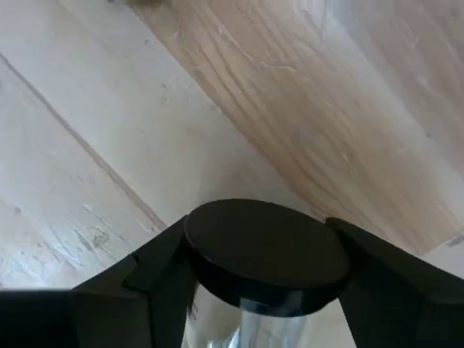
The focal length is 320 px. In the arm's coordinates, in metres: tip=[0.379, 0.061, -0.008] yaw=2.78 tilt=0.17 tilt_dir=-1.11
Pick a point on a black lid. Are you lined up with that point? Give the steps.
Black lid: pixel (269, 260)
Where the gripper would land: (262, 229)
Gap right in the image ≈ 0.003 m
Gap up in the image ≈ 0.004 m
Image right, in the arm's axes = (cos(yaw), sin(yaw)) = (cos(2.78), sin(2.78)) = (-0.935, 0.354)
Image up, in the arm's axes = (-sin(yaw), cos(yaw)) = (-0.354, -0.935)
Move = gap right × image right + gap up × image up = 0.003 × (-0.935, 0.354) + 0.004 × (-0.354, -0.935) = (-0.004, -0.003) m
Target = tip + move = (0.379, 0.061) + (-0.004, -0.003) = (0.375, 0.058) m
Distance to move = √((-0.004)² + (-0.003)²) = 0.005 m
Lined up (within 0.02 m)? 0.005 < 0.02, so yes
